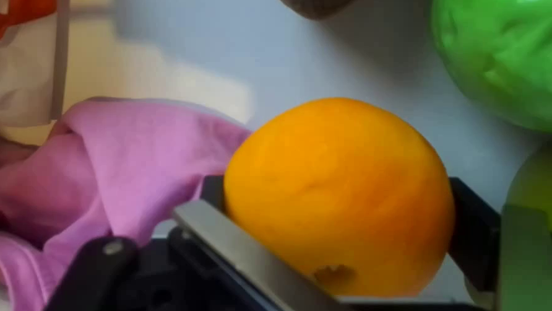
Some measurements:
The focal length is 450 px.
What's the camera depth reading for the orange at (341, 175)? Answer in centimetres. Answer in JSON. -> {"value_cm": 12.3}
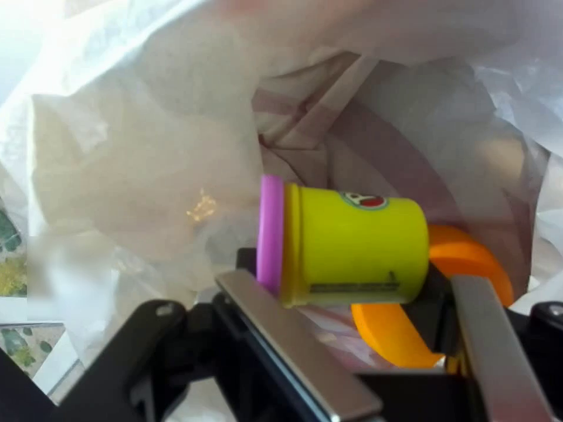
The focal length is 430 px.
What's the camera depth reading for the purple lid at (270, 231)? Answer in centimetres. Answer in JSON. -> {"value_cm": 12.9}
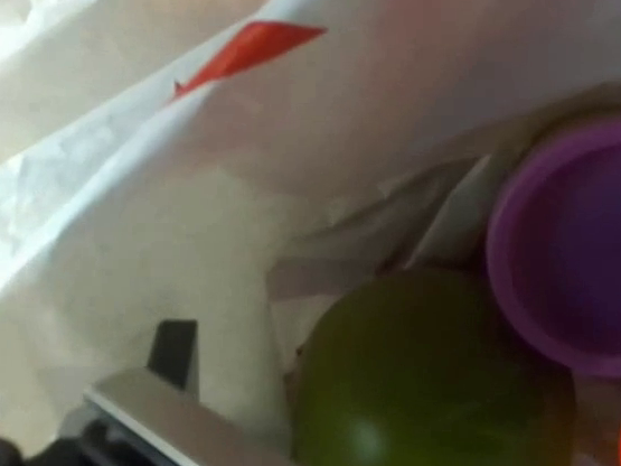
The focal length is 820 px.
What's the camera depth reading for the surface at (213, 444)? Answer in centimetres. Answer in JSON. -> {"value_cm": 10.1}
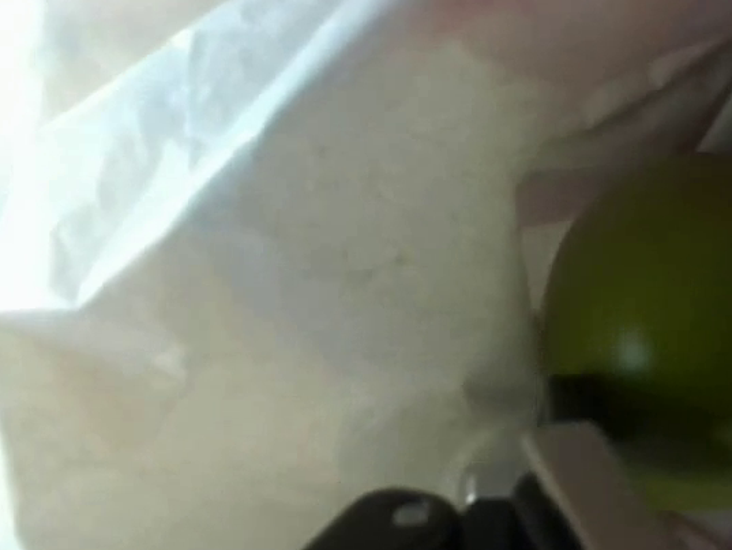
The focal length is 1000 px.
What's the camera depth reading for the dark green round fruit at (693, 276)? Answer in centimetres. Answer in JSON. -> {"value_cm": 14.4}
